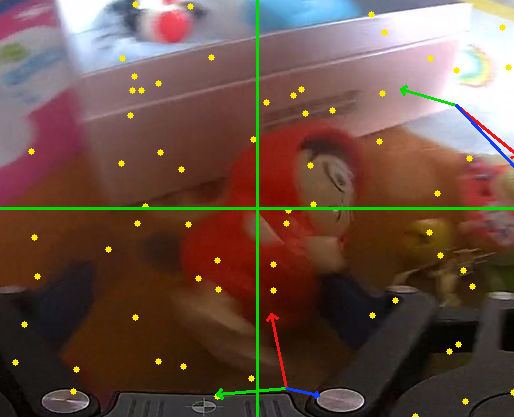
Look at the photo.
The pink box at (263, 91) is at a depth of 18.7 cm.
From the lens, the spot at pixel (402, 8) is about 24.4 cm away.
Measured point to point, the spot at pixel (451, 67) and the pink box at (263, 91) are 11.8 cm apart.
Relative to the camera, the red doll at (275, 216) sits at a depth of 14.0 cm.
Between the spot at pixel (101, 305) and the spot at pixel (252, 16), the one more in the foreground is the spot at pixel (101, 305).
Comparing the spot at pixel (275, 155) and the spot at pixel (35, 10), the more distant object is the spot at pixel (35, 10).
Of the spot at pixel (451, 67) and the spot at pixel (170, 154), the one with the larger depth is the spot at pixel (451, 67).
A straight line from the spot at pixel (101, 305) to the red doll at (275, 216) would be 7.7 cm long.
